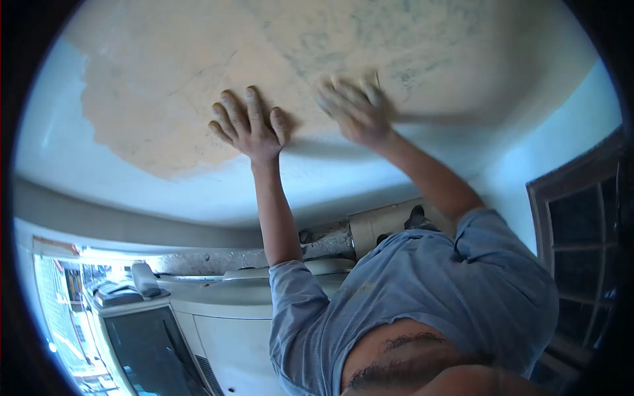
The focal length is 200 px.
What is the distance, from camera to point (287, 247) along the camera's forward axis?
15.78 inches

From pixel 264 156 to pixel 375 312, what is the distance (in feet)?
0.978

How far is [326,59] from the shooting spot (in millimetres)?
208

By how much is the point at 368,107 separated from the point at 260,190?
246mm

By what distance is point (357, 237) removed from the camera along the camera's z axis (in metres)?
1.494

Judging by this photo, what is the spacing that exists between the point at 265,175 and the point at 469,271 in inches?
14.13

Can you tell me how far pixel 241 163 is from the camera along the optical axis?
0.426 m

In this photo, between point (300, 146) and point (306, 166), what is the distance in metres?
0.114

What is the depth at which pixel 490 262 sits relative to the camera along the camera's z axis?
172 millimetres

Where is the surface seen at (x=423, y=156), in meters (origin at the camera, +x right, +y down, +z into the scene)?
(0.183, -0.077, 0.335)

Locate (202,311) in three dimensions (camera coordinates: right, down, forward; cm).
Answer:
(-59.5, 55.7, 74.5)

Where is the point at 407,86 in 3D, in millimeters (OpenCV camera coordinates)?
(136, -182, 273)

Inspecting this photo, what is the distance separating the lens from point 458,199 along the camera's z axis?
31.8 cm

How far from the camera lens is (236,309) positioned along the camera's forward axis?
0.746m

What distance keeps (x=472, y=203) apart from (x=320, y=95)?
330 millimetres

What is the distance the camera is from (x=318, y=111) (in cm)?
31.1

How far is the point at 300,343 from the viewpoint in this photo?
0.235 m
